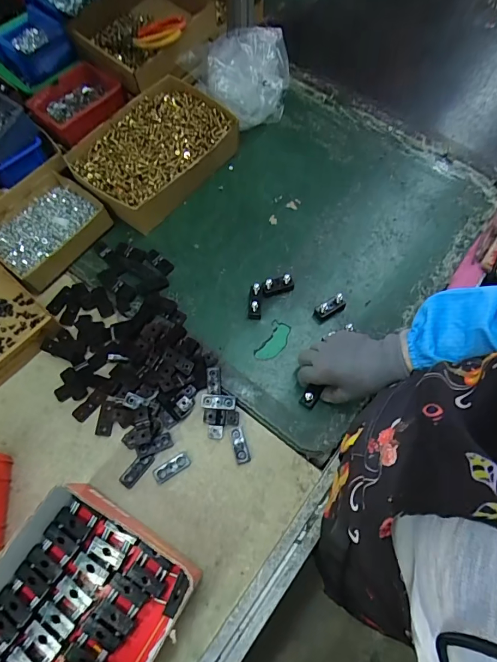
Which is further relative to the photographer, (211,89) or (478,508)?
(211,89)

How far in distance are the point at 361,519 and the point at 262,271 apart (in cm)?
40.3

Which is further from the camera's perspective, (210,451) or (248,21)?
(248,21)

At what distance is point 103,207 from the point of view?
639 millimetres

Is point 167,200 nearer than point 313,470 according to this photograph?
No

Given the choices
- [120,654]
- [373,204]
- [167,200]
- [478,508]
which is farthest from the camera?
[373,204]

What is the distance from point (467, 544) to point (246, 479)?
36.6 centimetres

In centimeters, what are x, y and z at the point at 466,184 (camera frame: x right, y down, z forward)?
(41.9, -28.3, 75.7)

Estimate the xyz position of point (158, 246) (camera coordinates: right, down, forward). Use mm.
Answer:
(-152, -142, 665)

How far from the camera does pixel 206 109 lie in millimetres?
668

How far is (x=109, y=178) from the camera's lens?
63.3cm

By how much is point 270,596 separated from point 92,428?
32.3 cm

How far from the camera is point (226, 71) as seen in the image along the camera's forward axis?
66.1 centimetres

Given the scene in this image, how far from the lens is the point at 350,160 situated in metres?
0.75

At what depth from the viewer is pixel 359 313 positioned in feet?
2.10

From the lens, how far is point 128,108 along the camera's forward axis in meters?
0.66

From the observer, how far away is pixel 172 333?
0.59 meters

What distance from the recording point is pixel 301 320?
627 mm

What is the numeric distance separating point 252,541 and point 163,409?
0.21 meters

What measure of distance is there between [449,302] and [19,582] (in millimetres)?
606

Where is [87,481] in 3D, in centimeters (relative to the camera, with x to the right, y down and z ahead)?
(-22.0, 20.6, 53.7)

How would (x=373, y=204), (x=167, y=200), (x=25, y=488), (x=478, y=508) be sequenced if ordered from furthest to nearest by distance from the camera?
(x=373, y=204) → (x=167, y=200) → (x=25, y=488) → (x=478, y=508)

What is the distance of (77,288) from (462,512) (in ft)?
1.96
